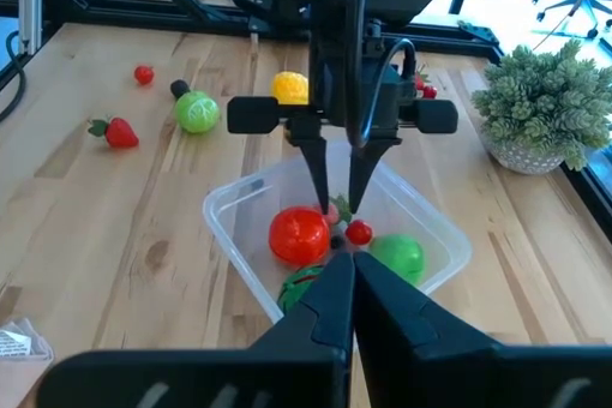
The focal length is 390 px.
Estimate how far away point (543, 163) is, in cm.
46.3
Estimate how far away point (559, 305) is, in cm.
37.1
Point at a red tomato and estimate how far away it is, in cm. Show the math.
Location: (300, 234)
Endpoints: (269, 236), (329, 236)
Size in pixels = 329 - 269 = 60 px
Actual size: about 5.3 cm
Distance = focal length * actual size / size in pixels = 390 * 5.3 / 60 = 34.5 cm
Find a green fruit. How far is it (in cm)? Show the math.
Location: (396, 249)
Endpoints: (379, 237), (422, 269)
Size in pixels = sqrt((422 - 379)^2 + (269 - 237)^2) = 54 px
Actual size: about 4.3 cm
Distance = focal length * actual size / size in pixels = 390 * 4.3 / 54 = 31.1 cm
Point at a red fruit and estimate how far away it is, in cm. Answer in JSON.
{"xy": [142, 73], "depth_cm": 52.6}
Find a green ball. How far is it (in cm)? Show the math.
Location: (198, 112)
Endpoints: (197, 91), (197, 132)
Size in pixels = 132 - 91 = 41 px
Actual size: about 5.0 cm
Distance = focal length * actual size / size in pixels = 390 * 5.0 / 41 = 47.6 cm
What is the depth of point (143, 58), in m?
0.584
